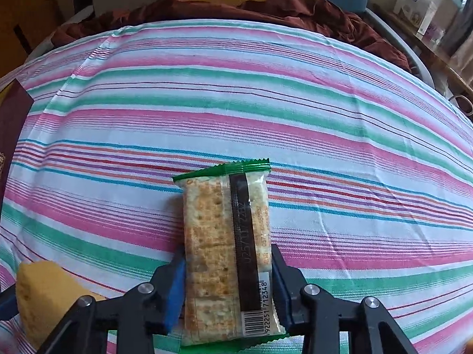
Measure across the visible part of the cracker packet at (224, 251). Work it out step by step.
Real size ≈ 4.2 cm
Opposite edges: (185, 255), (270, 248)
Size in the image = √((270 - 185)² + (255 - 248)²) = 85 px
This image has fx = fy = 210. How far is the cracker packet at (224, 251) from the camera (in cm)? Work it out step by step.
Distance from the camera = focal length × real size / size in the image = 210 × 4.2 / 85 = 10.4 cm
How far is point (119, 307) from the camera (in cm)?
6.6
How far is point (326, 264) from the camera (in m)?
0.117
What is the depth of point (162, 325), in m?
0.062
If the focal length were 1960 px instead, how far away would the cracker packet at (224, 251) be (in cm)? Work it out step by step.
Distance from the camera = focal length × real size / size in the image = 1960 × 4.2 / 85 = 96.8 cm
